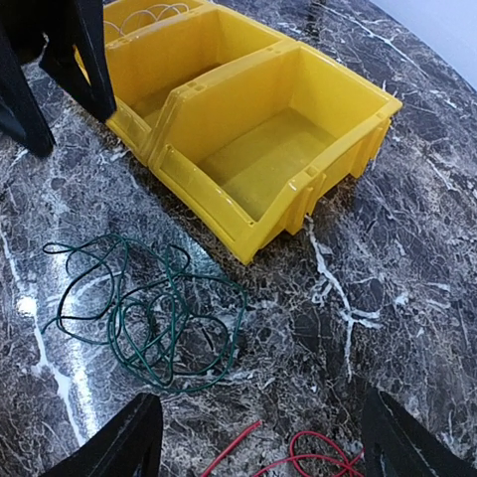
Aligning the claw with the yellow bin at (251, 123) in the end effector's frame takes 1.0 cm left and 5.1 cm up.
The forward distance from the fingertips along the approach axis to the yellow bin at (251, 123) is 27.2 cm.
